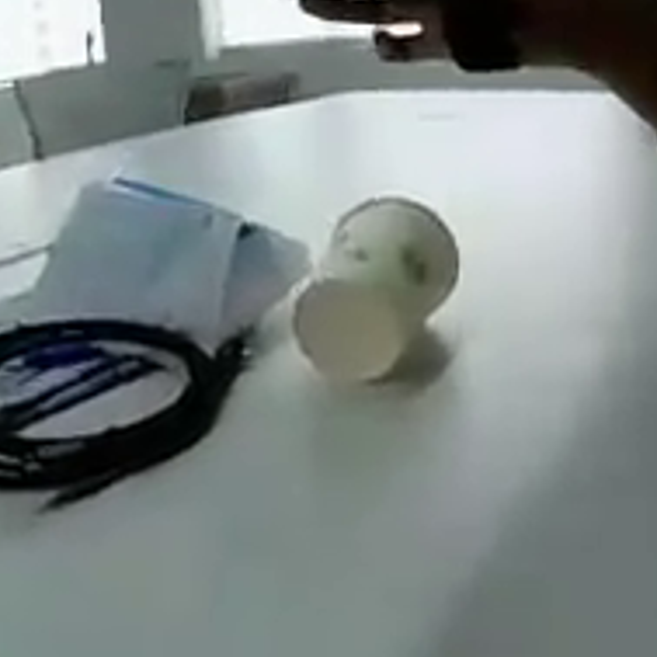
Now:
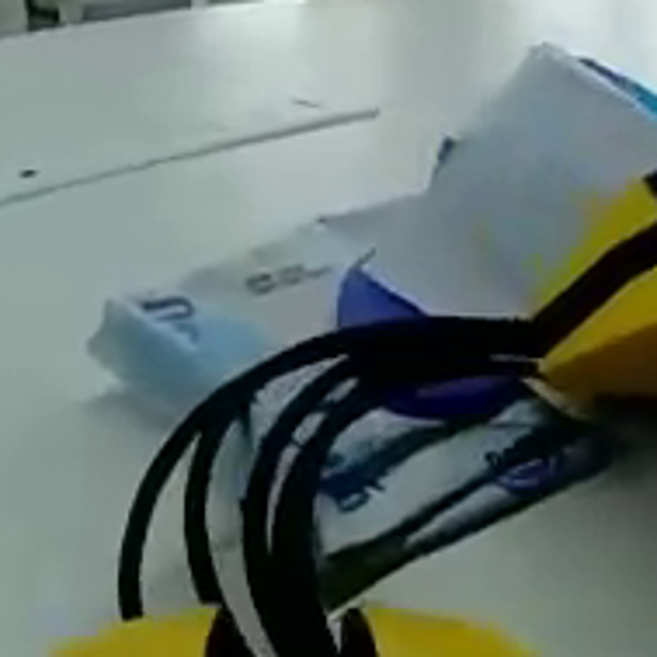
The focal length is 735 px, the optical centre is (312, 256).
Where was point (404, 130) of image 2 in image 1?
hidden
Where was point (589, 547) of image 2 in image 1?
[148, 397]
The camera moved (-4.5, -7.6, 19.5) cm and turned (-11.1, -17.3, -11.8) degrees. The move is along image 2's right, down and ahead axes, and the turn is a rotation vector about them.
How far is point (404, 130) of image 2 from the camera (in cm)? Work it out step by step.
Same point in image 1: hidden, so can't triangulate
Estimated depth ≈ 43.8 cm
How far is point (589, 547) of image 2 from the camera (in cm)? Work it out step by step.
Same point in image 1: (148, 397)
Lens distortion: too large to triangulate
Estimated depth ≈ 15.8 cm
